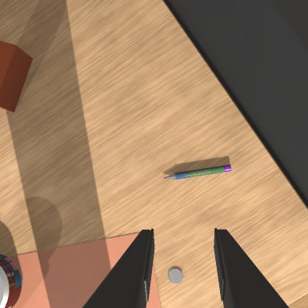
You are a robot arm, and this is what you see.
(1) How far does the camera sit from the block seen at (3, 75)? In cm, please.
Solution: 42.2 cm.
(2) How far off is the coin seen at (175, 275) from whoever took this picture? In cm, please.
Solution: 37.2 cm.
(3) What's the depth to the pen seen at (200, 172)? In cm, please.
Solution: 37.9 cm.
